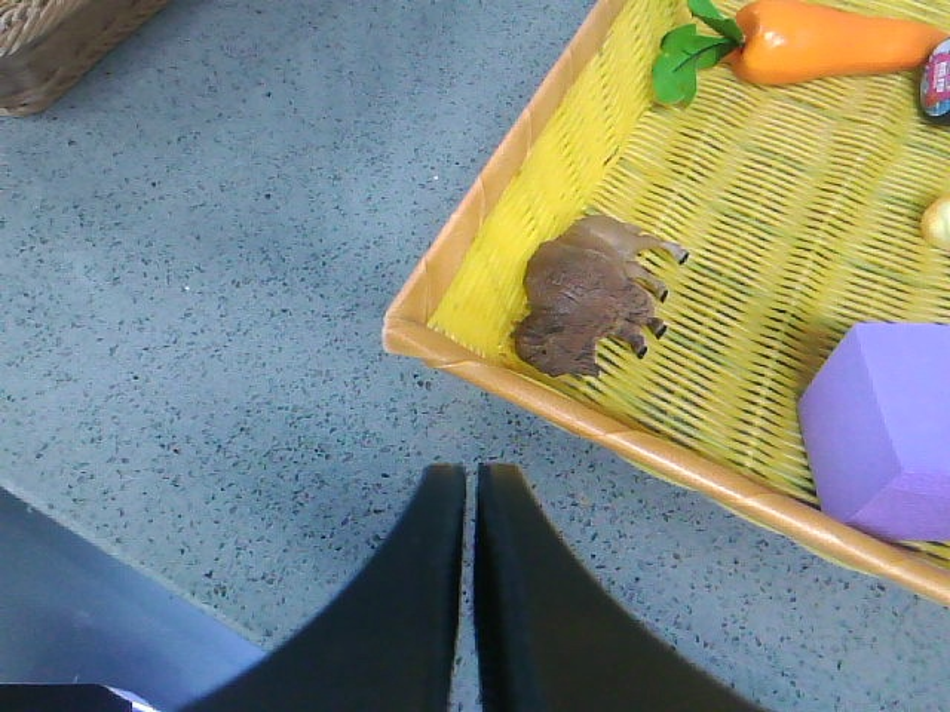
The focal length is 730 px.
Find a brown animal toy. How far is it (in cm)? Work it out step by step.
Position in the image: (588, 288)
Edges: (525, 279), (661, 321)
Span in the image = √((661 - 525)² + (321 - 279)²) = 142 px
True span ≈ 5.8 cm
Depth = focal length × true span / span in the image = 730 × 5.8 / 142 = 29.8 cm
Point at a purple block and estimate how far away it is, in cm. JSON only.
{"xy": [876, 407], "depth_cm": 24.8}
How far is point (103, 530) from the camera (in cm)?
28.1
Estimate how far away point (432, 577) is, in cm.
8.0
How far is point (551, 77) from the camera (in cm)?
30.0
